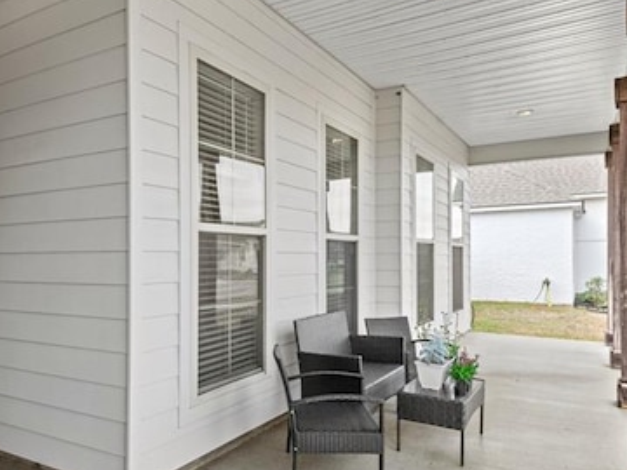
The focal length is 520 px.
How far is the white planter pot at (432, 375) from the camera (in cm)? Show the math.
Edges: (417, 380), (451, 380)
Real span ≈ 24.3 cm
Span in the image = 451 - 417 = 34 px
Depth = focal length · real span / span in the image = 520 · 24.3 / 34 = 371.6 cm
